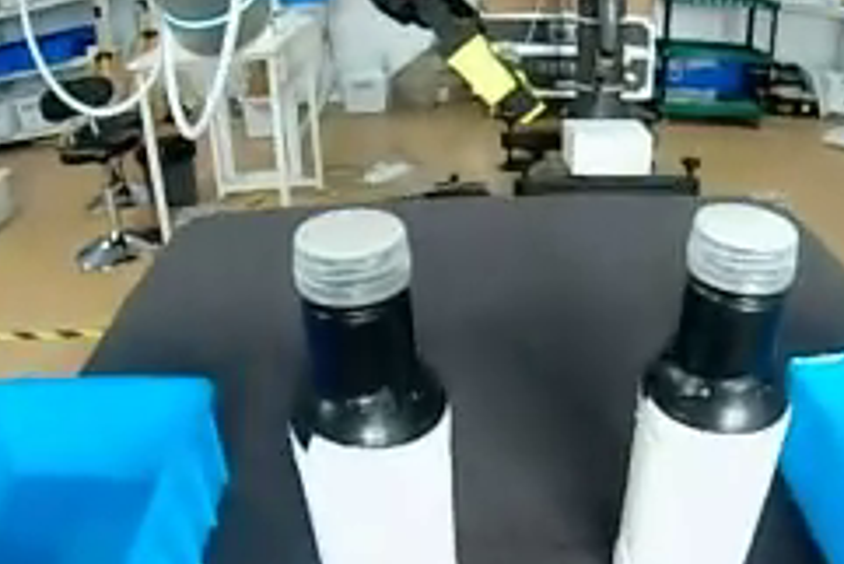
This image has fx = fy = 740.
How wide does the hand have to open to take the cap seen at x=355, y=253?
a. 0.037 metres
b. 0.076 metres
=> a
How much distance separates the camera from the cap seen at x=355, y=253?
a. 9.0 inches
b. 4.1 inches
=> a
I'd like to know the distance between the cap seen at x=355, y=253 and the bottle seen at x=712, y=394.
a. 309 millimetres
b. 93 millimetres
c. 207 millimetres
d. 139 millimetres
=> d
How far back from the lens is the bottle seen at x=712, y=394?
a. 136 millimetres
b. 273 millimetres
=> b
